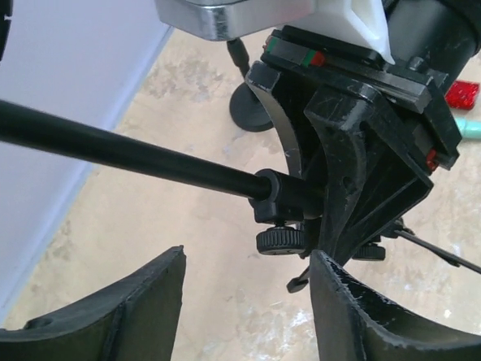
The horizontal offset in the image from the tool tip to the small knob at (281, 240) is 1.4 cm to the right.
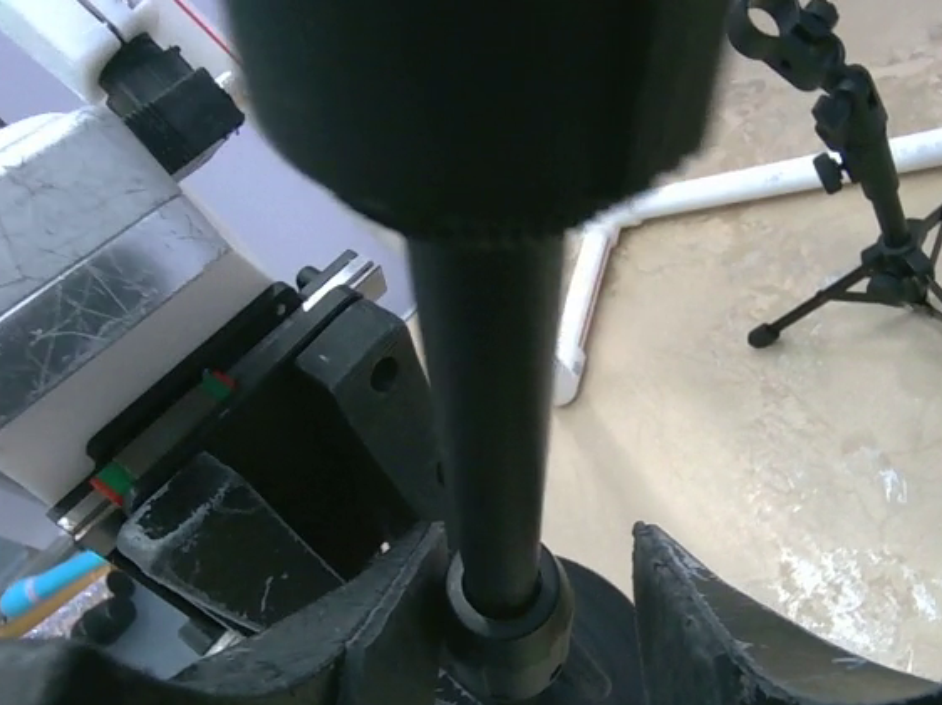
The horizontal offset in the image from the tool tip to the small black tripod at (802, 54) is 11.9 cm to the right.
